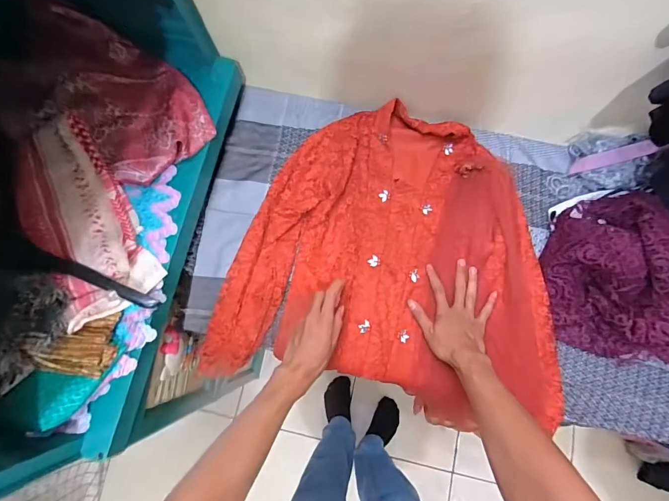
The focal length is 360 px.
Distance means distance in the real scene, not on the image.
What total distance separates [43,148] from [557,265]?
0.87 metres

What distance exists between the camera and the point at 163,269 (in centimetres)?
58.5

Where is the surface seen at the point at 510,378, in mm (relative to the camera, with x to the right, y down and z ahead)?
(299, 216, 593)

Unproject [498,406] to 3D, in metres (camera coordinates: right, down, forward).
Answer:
(0.196, 0.186, 0.420)

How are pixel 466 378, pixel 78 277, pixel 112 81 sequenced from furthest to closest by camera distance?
pixel 112 81 > pixel 78 277 > pixel 466 378

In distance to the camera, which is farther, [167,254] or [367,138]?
[367,138]

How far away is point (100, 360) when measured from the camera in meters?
0.52

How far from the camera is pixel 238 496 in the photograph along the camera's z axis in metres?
0.38

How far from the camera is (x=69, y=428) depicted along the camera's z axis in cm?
53.4

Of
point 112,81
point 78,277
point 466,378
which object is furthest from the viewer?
point 112,81

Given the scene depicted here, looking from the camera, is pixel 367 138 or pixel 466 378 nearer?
pixel 466 378

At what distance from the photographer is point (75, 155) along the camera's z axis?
0.58m

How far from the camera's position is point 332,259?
0.65m

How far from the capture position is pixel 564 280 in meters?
0.60

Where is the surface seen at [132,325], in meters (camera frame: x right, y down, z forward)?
(-0.312, 0.115, 0.562)

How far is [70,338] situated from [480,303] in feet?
2.10

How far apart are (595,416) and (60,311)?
847 mm

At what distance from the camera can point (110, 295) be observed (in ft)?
1.78

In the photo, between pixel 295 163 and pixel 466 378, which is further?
pixel 295 163

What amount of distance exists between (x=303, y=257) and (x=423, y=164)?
0.29 m

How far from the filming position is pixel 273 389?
1.559ft

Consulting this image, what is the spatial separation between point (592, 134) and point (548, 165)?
8.6cm

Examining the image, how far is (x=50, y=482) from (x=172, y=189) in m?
1.03
